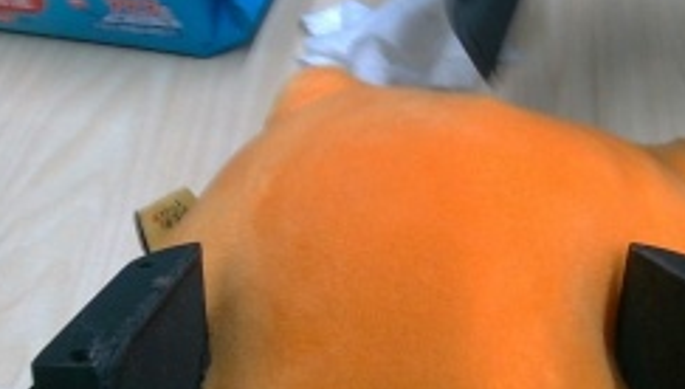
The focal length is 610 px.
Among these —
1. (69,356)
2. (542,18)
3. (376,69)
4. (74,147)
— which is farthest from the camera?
(542,18)

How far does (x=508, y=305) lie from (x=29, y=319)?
0.523 ft

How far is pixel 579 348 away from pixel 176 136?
7.18 inches

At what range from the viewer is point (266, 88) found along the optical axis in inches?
9.94

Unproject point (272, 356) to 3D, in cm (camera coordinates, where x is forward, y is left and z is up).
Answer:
(9.1, 1.1, -2.4)

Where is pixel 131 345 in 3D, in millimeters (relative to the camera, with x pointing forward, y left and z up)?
(68, 24, -17)

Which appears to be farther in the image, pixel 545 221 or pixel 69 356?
pixel 545 221

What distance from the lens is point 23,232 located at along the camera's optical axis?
211 mm

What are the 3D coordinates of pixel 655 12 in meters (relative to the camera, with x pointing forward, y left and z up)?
(0.283, -0.143, 0.083)

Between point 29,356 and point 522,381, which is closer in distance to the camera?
point 522,381

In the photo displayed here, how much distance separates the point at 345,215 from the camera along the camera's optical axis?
3.85 inches

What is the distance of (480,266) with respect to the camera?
9.4 centimetres

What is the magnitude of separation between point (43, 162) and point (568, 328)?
20.3 centimetres

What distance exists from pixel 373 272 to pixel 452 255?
0.041 feet

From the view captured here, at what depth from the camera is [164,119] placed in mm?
243

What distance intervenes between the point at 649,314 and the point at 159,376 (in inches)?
2.74

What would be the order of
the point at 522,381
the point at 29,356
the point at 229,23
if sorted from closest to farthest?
1. the point at 522,381
2. the point at 29,356
3. the point at 229,23

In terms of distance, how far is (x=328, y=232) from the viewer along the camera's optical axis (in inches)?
3.82

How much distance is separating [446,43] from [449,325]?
0.529 ft

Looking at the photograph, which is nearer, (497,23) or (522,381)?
(522,381)

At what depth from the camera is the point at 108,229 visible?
21.2 centimetres

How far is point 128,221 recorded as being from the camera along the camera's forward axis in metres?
0.214

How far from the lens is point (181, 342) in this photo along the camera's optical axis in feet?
0.272
